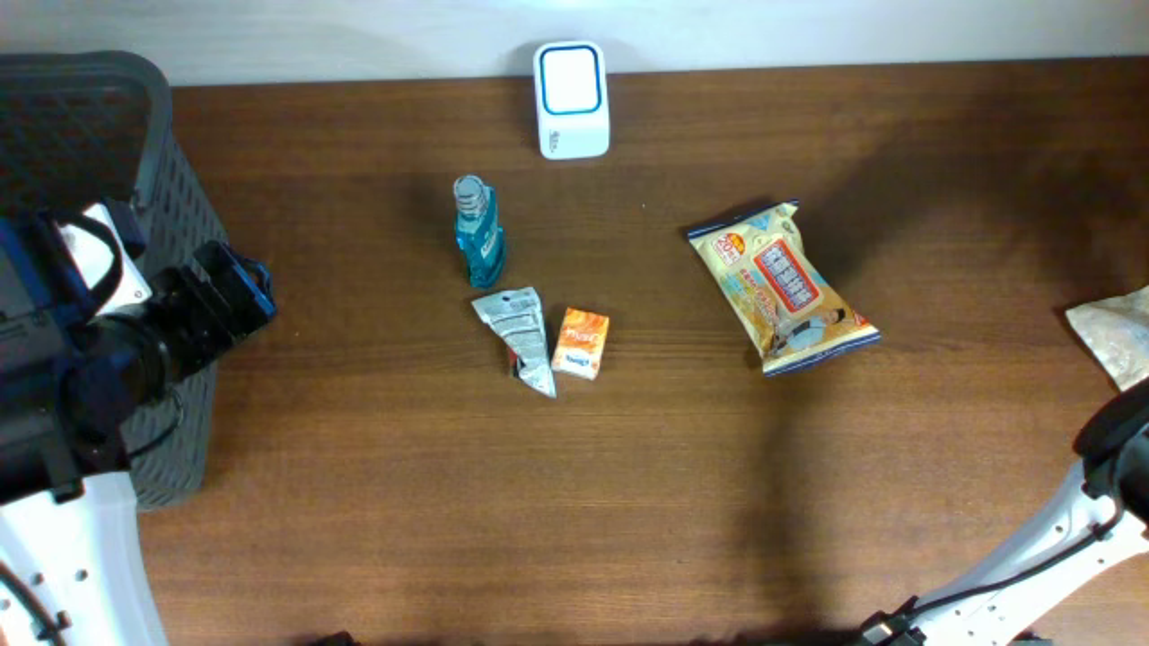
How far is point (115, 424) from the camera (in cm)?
41.3
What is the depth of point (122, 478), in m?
0.415
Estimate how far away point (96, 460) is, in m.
0.396
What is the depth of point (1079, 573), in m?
0.603
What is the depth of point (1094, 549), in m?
0.593
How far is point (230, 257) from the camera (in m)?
0.563
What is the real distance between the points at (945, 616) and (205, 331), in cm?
60.4
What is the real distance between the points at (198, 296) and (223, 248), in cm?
3.9
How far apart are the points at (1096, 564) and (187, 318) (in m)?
0.665
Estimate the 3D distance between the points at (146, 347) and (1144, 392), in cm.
66.7
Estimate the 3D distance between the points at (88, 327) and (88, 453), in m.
0.128
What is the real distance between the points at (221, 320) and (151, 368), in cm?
5.9
